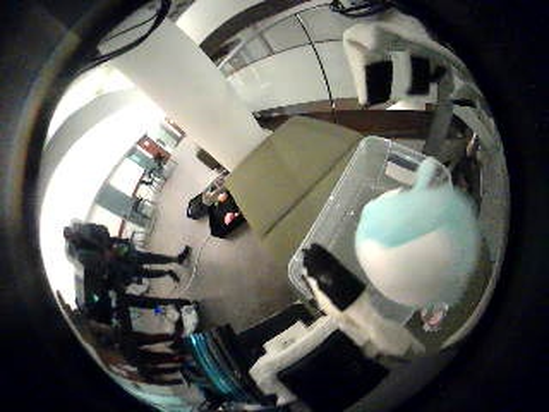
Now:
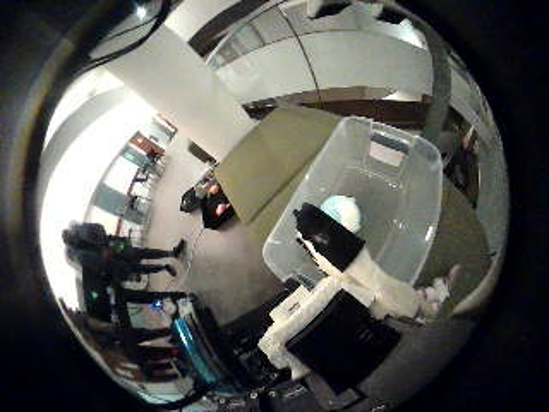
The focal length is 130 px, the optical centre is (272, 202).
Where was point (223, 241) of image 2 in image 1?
[231, 250]
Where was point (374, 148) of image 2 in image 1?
[390, 168]
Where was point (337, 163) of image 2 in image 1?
[355, 183]
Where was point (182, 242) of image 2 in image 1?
[187, 249]
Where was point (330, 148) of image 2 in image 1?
[351, 169]
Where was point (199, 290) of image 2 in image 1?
[204, 298]
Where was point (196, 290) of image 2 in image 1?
[200, 298]
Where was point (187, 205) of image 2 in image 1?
[194, 211]
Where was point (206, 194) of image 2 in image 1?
[214, 202]
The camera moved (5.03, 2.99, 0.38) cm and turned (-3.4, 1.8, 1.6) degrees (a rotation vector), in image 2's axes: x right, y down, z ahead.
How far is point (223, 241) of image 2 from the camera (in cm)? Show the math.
Match in image 1: (231, 250)
Lens distortion: small
With the camera's turn undone = (231, 250) rotated by (3.4, -1.8, -1.6) degrees = (229, 243)
Shift in x = 229 - 223 = 6 px, too small to triangulate
Estimated depth ≈ 126.4 cm
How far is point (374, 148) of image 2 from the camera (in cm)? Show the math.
Match in image 1: (390, 168)
Lens distortion: too large to triangulate
Estimated depth ≈ 32.0 cm
